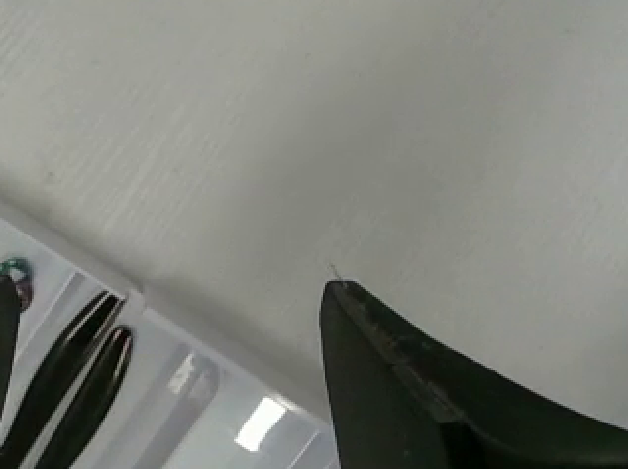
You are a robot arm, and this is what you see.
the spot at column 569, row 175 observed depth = 396 mm
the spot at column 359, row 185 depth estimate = 371 mm
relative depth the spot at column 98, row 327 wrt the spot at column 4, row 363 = 205 mm
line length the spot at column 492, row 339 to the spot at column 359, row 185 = 106 mm
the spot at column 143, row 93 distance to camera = 337 mm
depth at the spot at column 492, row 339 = 404 mm
